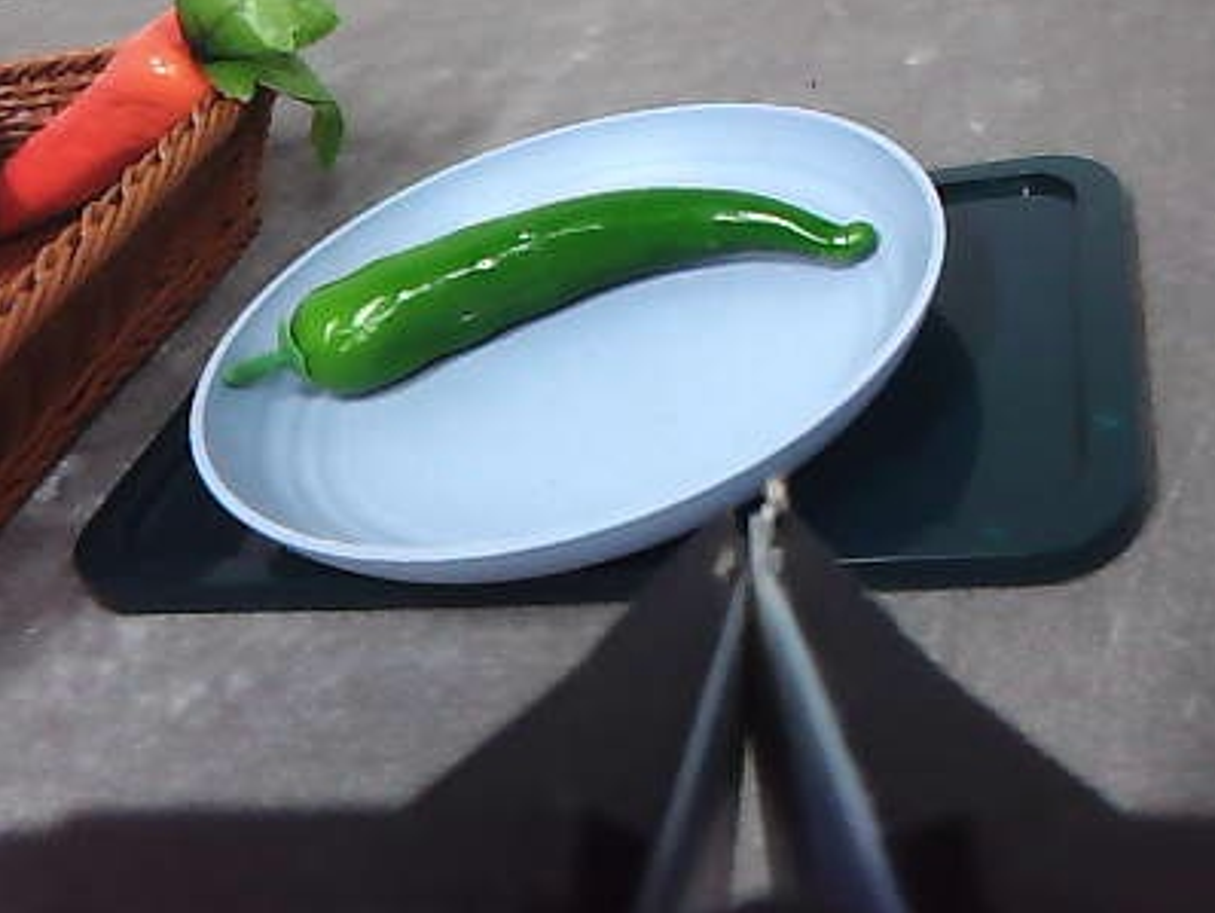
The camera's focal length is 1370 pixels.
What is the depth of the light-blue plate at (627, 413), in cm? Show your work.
Physical size ≈ 18.9 cm
Edges: (208, 484), (942, 209)
Size in pixels = sqrt((942 - 208)^2 + (484 - 209)^2) = 784 px
Depth = focal length * physical size / size in pixels = 1370 * 18.9 / 784 = 33.0 cm
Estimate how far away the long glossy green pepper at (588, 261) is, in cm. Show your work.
Physical size ≈ 14.7 cm
Edges: (275, 345), (797, 207)
Size in pixels = sqrt((797 - 275)^2 + (345 - 207)^2) = 540 px
Depth = focal length * physical size / size in pixels = 1370 * 14.7 / 540 = 37.3 cm
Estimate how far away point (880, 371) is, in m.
0.301
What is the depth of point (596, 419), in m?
0.351
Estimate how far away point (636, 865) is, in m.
0.072
